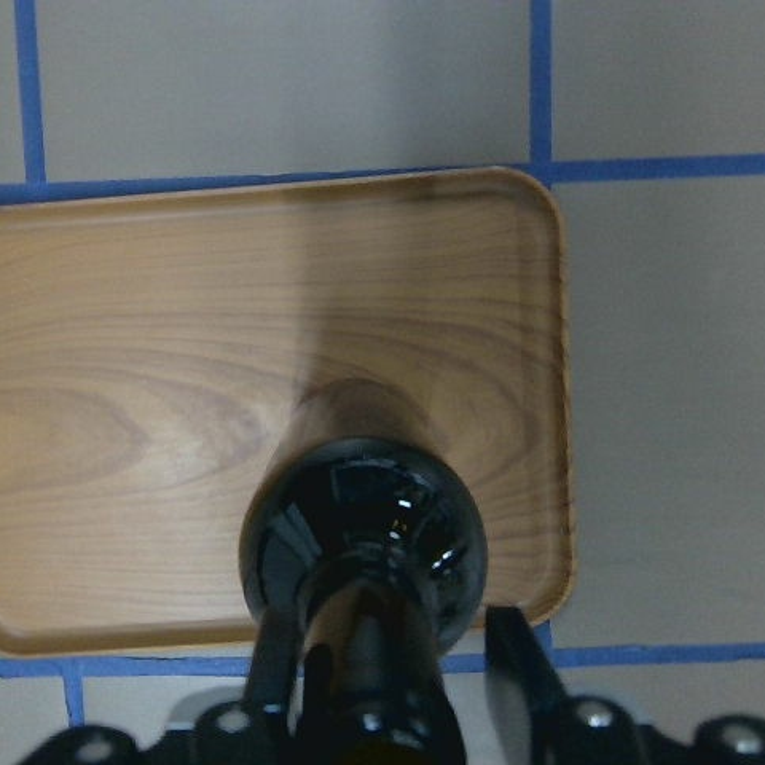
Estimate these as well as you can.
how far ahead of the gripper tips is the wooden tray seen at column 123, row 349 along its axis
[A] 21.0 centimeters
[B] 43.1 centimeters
[A]
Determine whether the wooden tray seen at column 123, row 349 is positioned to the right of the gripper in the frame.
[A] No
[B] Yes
[A]
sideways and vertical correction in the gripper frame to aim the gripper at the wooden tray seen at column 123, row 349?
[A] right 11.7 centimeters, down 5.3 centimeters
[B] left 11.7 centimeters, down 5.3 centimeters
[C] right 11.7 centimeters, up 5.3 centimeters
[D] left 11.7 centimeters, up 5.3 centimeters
[D]
